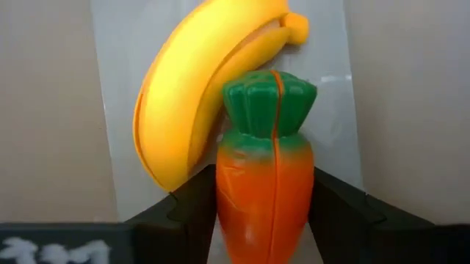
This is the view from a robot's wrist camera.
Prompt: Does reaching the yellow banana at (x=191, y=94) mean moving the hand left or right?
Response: Looks like left.

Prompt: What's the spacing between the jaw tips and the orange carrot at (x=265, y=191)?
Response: Something like 34 mm.

